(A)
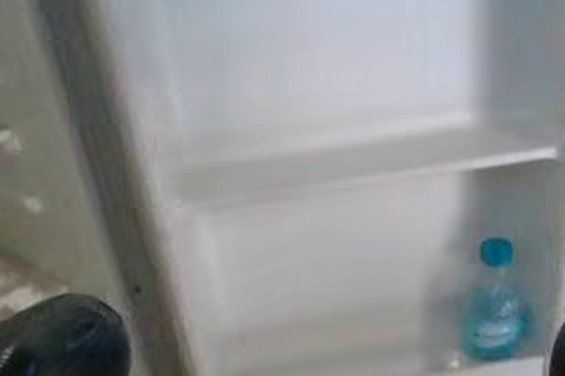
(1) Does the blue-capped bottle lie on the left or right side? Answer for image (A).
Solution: right
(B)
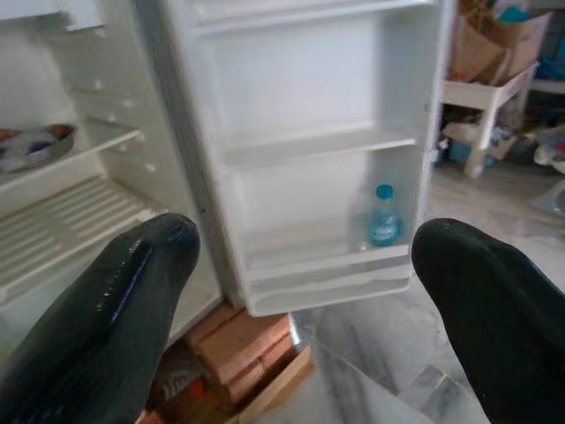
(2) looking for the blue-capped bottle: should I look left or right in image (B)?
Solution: right
